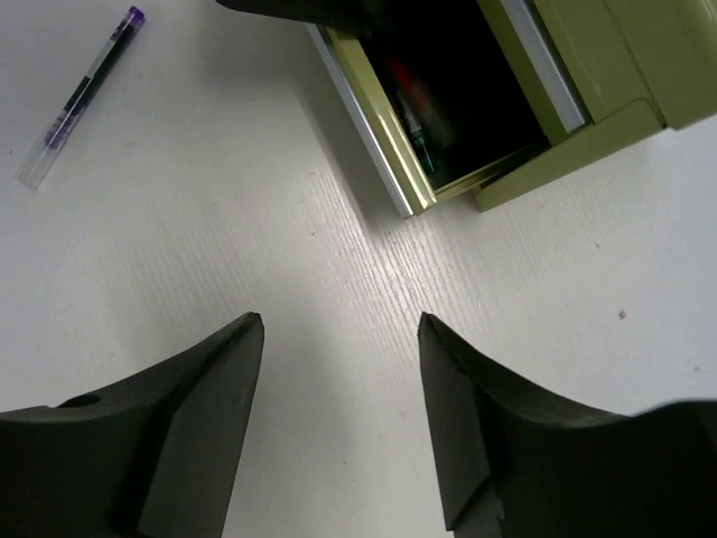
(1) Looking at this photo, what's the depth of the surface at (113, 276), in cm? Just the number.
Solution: 29.7
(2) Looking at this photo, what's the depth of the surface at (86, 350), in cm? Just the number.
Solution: 29.4
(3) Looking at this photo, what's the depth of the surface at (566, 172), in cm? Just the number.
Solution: 20.6
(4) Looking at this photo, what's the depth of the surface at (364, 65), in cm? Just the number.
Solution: 23.5
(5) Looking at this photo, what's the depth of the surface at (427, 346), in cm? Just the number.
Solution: 14.2
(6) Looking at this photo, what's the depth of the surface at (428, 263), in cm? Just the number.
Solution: 31.6
